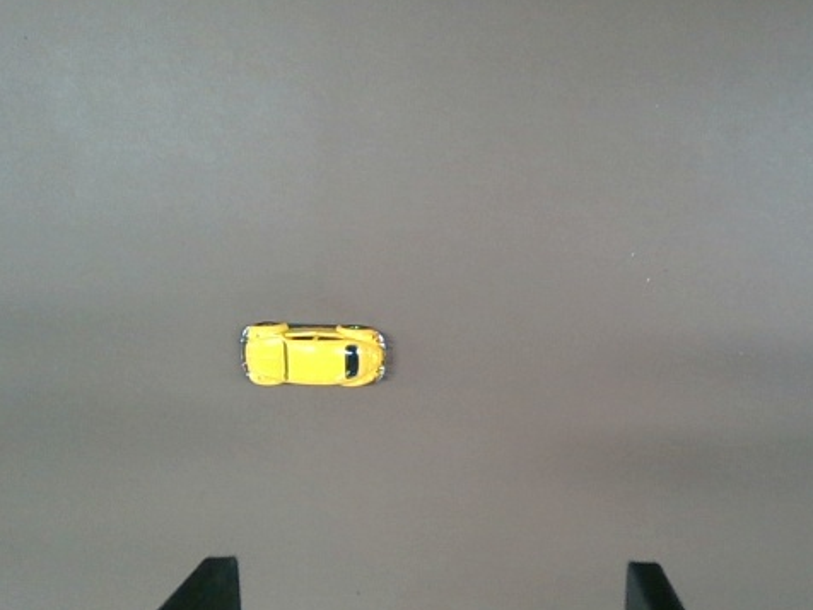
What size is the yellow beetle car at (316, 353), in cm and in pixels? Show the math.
True span ≈ 10.7 cm
Edge pixels: (243, 353), (385, 353)
Span in pixels = 385 - 243 = 142 px
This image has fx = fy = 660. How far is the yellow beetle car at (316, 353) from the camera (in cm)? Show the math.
Depth = focal length × true span / span in pixels = 660 × 10.7 / 142 = 49.7 cm
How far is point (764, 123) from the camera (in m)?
0.496
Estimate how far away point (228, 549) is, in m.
0.555
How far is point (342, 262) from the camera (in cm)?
51.4
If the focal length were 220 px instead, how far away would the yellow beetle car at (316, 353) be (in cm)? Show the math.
Depth = focal length × true span / span in pixels = 220 × 10.7 / 142 = 16.6 cm
